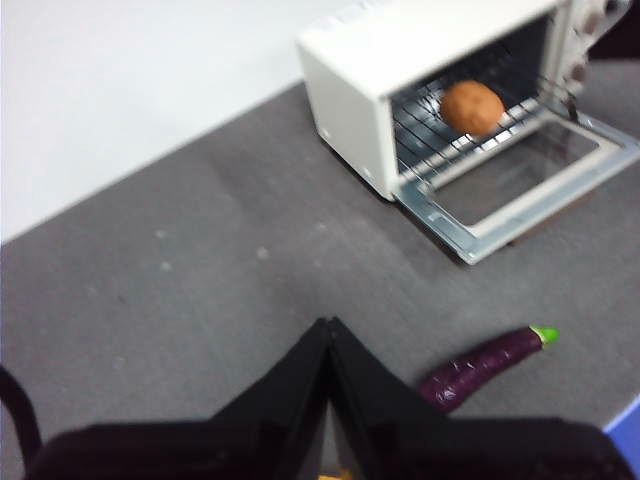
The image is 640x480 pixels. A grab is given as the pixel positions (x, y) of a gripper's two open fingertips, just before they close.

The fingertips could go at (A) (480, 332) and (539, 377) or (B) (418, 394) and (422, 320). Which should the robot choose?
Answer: A

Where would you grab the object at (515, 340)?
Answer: [[472, 344], [511, 385]]

